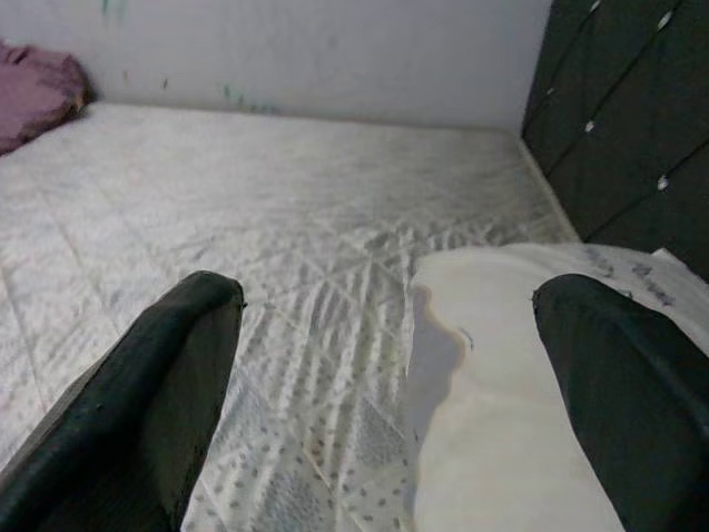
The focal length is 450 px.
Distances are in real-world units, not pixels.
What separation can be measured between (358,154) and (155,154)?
18.54 inches

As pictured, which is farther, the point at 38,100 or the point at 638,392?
the point at 38,100

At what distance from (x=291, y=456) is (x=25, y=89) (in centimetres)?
125.9

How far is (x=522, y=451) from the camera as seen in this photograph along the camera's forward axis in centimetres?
30.8

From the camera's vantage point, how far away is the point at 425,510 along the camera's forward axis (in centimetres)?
32.9

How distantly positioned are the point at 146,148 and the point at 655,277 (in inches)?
41.32

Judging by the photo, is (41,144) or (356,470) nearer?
(356,470)

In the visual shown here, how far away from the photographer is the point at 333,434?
48.2 centimetres

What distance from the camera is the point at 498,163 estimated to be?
1046 millimetres

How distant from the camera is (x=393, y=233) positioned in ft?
2.620

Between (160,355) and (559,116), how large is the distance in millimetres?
1036

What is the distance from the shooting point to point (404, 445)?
0.476 metres

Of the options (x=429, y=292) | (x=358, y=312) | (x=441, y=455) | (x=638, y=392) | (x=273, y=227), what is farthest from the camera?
(x=273, y=227)

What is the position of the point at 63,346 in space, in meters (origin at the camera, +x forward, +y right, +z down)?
(0.563, -0.360, 0.100)

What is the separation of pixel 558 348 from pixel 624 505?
0.102 feet

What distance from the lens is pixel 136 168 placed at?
98.1 cm

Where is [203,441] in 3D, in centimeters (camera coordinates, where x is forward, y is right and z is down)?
(8.2, -2.7, 3.2)

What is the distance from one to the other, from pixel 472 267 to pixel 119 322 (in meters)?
0.459

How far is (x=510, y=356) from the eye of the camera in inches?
14.82

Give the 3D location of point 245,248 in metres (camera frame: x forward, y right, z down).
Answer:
(0.747, -0.180, -0.028)

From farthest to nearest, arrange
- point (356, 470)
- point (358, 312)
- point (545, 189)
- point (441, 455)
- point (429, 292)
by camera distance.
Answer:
1. point (545, 189)
2. point (358, 312)
3. point (429, 292)
4. point (356, 470)
5. point (441, 455)

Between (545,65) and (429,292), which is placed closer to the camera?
(429,292)

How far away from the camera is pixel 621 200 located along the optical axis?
26.31 inches
